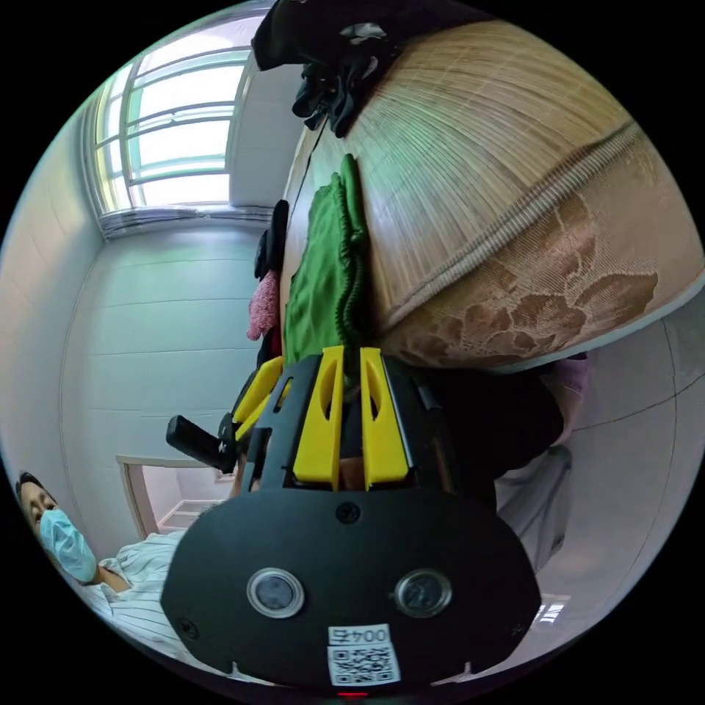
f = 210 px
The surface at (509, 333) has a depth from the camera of 5.5 in.
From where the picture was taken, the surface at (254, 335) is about 50.0 in away.
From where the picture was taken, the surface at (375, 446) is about 2.7 in away.
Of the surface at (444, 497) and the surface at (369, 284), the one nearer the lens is the surface at (444, 497).
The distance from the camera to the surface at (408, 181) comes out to 5.6 in.
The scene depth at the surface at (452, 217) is 4.4 in.
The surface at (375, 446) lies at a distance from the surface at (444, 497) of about 1.2 in.
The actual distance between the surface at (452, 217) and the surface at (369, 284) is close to 4.4 in.
